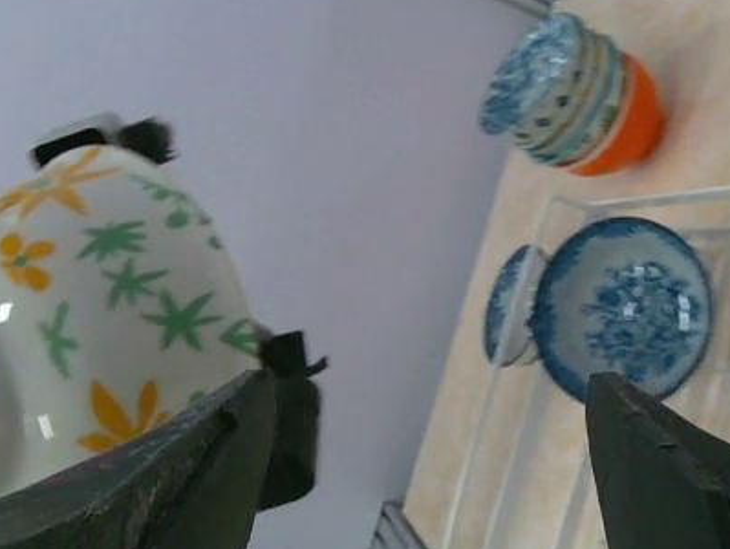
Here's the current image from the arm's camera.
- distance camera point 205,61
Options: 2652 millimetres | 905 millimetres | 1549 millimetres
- 905 millimetres
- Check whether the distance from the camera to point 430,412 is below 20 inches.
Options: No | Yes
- No
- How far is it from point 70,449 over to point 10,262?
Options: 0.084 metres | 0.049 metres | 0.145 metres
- 0.049 metres
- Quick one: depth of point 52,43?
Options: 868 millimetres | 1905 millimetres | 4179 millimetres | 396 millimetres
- 868 millimetres
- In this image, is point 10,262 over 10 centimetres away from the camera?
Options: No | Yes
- Yes
